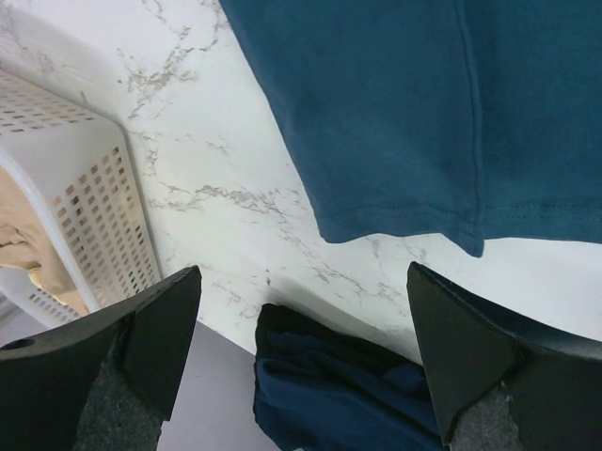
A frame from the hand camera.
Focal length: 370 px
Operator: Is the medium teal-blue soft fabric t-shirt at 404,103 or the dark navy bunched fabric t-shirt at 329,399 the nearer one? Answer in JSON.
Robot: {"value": "medium teal-blue soft fabric t-shirt"}
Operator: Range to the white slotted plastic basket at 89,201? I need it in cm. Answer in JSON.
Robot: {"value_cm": 29.2}
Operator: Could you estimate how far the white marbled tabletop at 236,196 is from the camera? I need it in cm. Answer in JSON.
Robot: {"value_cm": 30.3}
